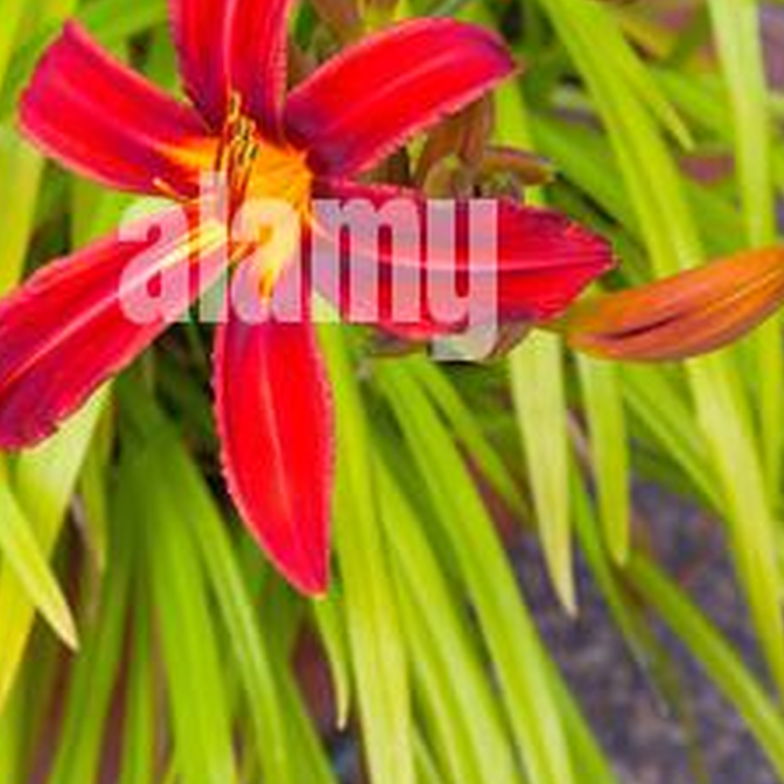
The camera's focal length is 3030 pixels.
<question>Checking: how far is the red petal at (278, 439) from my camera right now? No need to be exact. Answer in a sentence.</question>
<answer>The camera's distance to the red petal at (278, 439) comes out to 610 millimetres.</answer>
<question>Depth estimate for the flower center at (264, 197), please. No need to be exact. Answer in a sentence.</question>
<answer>From where the picture was taken, the flower center at (264, 197) is about 633 millimetres away.</answer>
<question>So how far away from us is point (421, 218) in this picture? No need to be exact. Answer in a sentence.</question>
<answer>From the lens, point (421, 218) is about 609 millimetres away.</answer>
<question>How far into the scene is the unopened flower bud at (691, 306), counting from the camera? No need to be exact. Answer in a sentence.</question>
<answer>In camera coordinates, the unopened flower bud at (691, 306) has a depth of 621 millimetres.</answer>
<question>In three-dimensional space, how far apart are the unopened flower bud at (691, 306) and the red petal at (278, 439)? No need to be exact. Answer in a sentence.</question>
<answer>From the unopened flower bud at (691, 306) to the red petal at (278, 439) it is 89 millimetres.</answer>
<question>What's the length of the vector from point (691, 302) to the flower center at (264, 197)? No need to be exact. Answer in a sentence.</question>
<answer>The 3D distance between point (691, 302) and the flower center at (264, 197) comes to 91 millimetres.</answer>
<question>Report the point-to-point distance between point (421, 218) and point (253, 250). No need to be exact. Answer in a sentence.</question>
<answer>Point (253, 250) lies at a distance from point (421, 218) of about 43 millimetres.</answer>
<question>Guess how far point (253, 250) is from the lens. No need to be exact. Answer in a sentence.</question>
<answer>In this image, the depth of point (253, 250) is roughly 634 millimetres.</answer>
